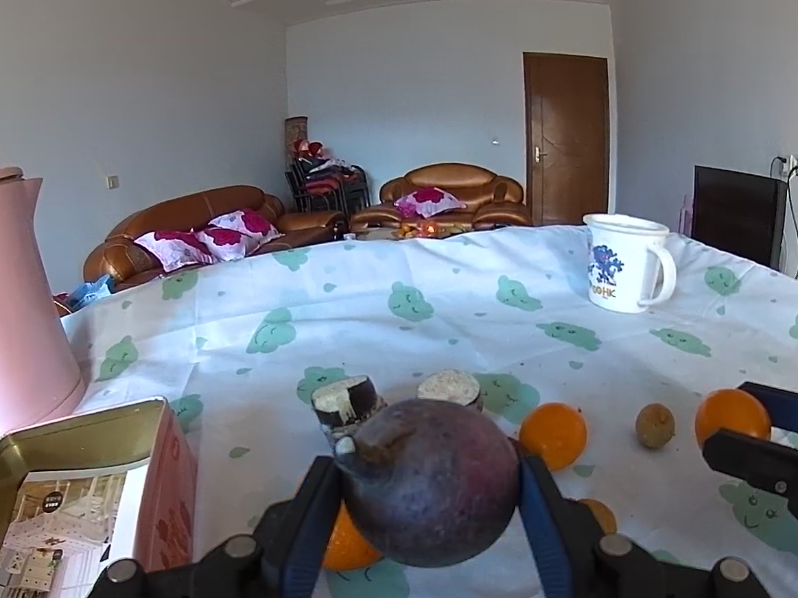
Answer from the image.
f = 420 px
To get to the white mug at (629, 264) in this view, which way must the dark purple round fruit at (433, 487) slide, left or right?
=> right
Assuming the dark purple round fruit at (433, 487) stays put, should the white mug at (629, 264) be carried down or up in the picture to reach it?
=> down
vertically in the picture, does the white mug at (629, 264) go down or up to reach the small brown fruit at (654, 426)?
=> down
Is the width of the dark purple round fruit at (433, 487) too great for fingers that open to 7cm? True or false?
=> false
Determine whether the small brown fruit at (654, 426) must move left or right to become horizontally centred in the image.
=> left
